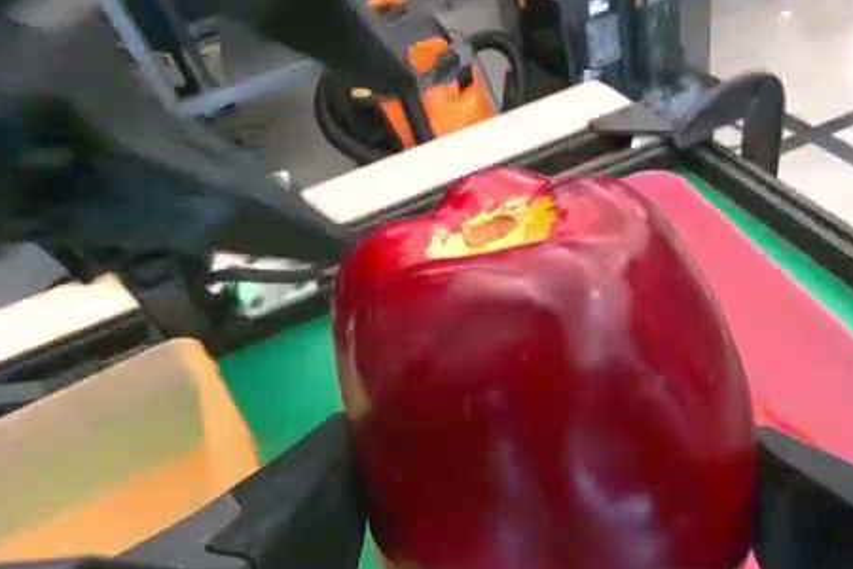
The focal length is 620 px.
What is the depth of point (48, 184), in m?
0.133
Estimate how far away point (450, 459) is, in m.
0.080
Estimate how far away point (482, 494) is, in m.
0.080
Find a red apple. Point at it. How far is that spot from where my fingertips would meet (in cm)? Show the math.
Where the fingertips would meet: at (570, 446), depth ≈ 10.9 cm
Red apple: at (543, 385), depth ≈ 7.6 cm
Forward = object depth - fingertip depth = 7.6 - 10.9 = -3.3 cm
Right of the fingertips ≈ -0.7 cm
Down from the fingertips ≈ -1.3 cm
Distance = √(forward² + right² + down²) = √((-3.3)² + (-0.7)² + (-1.3)²) = 3.6 cm
